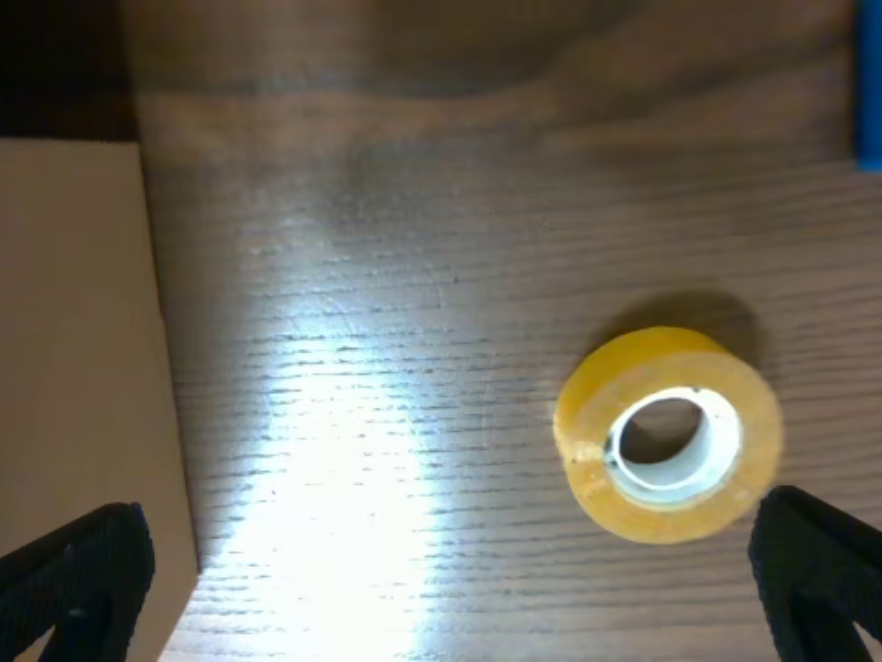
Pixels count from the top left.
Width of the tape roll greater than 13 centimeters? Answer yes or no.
No
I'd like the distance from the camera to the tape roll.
15.9 centimeters
